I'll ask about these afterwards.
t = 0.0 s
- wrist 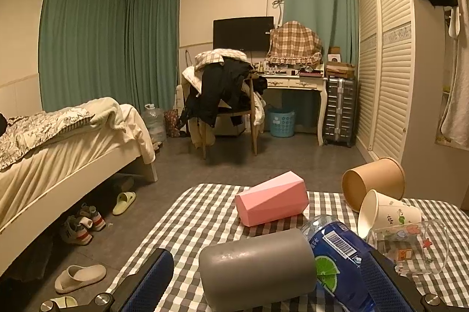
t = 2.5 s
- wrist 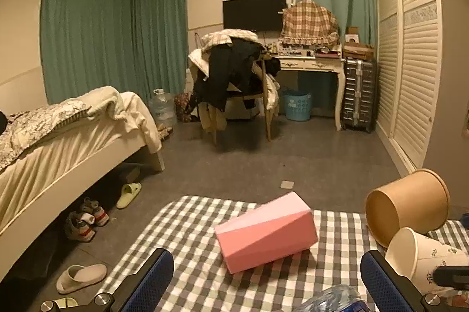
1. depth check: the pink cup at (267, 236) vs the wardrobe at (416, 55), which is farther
The wardrobe.
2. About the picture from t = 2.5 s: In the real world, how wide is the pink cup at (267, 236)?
Around 6 cm.
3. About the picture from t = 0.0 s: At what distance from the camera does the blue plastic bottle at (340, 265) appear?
Around 19 cm.
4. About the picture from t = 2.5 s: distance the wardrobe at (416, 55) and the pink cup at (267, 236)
Around 156 cm.
